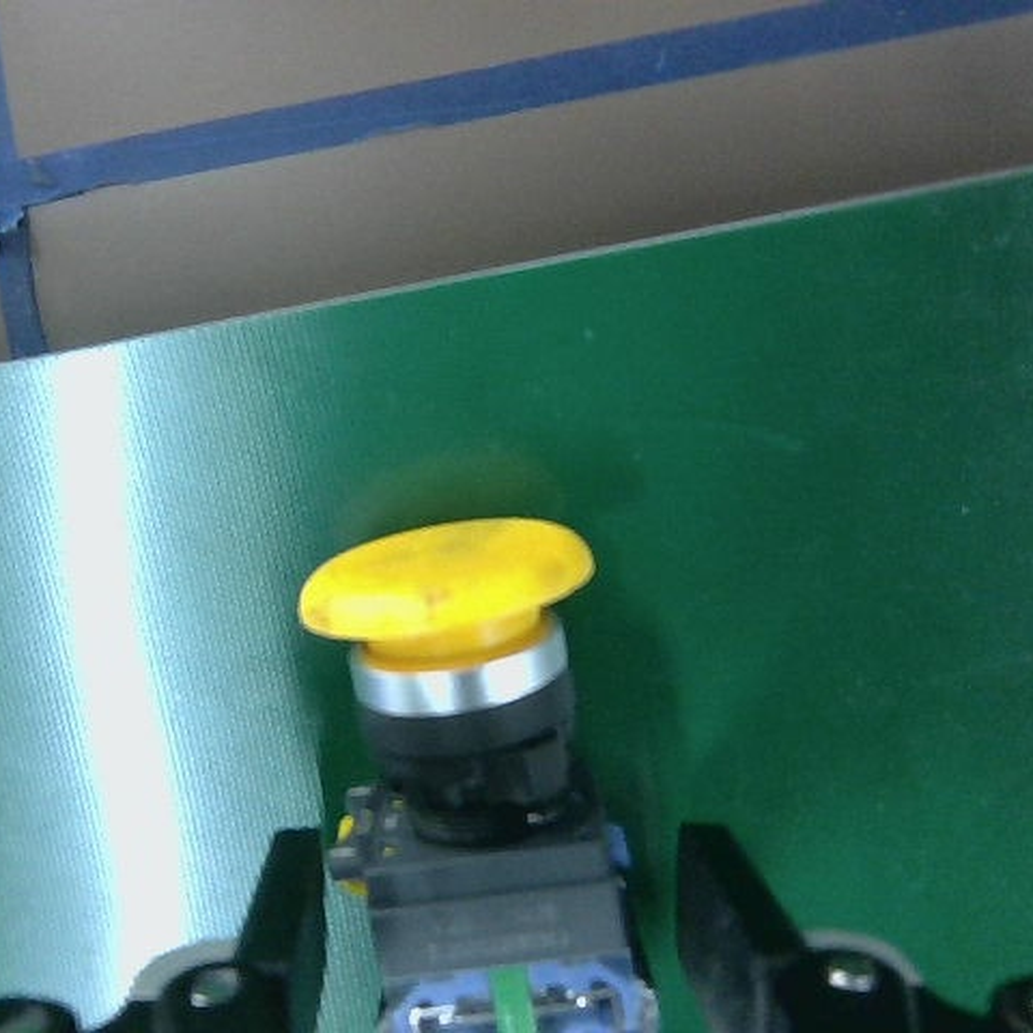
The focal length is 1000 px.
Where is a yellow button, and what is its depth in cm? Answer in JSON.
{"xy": [446, 592], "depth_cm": 13.3}
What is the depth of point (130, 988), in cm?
16.2
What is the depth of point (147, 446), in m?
0.153
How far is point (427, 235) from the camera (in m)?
0.215
